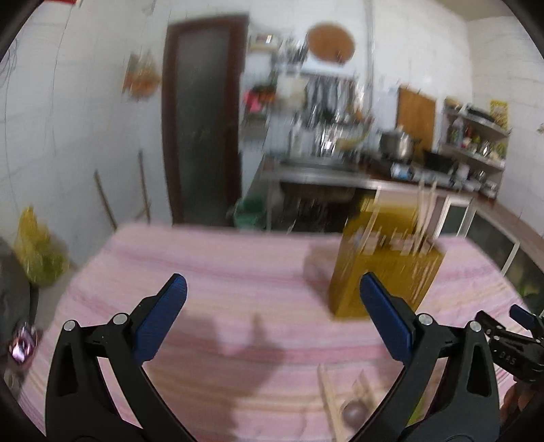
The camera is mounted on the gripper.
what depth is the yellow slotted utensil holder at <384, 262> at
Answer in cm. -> 23
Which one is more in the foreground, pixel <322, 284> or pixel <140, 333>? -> pixel <140, 333>
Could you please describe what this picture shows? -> A robot gripper's black fingers reach over a table with a pale pinkish striped cloth, which holds a yellow container and some utensils, with a blurry kitchen in the background.
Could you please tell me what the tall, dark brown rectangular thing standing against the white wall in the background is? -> It looks like a dark brown door.
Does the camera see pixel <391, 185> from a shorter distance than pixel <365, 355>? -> no
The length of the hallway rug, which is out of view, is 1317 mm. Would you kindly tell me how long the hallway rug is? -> The hallway rug is 1317 mm long.
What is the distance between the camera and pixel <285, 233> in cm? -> 147
